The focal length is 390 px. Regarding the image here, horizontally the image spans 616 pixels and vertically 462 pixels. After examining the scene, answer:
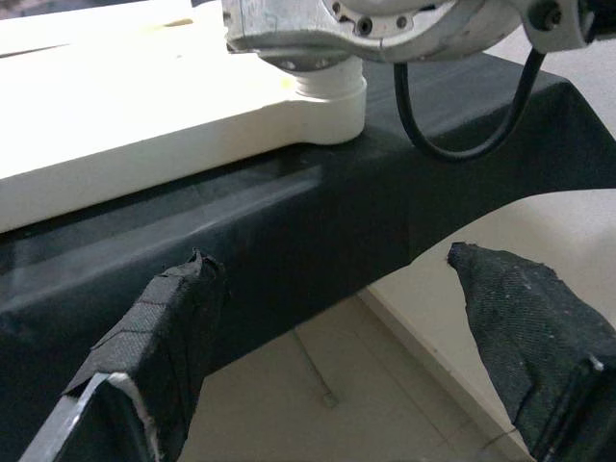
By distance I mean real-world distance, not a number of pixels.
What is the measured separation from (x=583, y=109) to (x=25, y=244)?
38.9 cm

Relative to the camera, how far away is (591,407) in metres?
0.061

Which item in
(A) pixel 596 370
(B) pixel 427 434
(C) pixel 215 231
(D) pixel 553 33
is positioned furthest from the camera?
(B) pixel 427 434

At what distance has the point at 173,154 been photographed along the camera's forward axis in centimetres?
22.6

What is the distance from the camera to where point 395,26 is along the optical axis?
0.152 metres

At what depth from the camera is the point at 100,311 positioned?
0.630ft

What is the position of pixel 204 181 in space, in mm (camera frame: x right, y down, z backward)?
(-65, -30, -239)

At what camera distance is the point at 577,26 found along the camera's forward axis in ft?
0.360

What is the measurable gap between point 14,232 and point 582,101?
0.394 m

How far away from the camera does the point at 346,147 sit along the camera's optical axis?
261mm

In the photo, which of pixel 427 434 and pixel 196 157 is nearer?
pixel 196 157

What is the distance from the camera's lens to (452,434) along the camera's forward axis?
30.36 inches

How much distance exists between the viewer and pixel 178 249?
203mm

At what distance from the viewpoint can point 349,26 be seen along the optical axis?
0.165m

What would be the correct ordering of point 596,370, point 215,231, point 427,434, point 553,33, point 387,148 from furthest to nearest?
point 427,434 > point 387,148 > point 215,231 > point 553,33 > point 596,370

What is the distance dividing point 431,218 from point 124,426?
26.0cm

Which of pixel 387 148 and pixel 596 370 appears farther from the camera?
pixel 387 148

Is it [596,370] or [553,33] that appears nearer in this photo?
[596,370]

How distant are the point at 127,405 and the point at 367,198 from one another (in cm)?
20.7

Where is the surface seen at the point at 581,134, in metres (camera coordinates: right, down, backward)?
(0.219, -0.078, -0.316)

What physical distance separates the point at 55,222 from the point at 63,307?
0.187 feet

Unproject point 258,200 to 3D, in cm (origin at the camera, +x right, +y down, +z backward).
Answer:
(-3.0, -1.7, -22.3)

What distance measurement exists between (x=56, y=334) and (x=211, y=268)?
139 millimetres
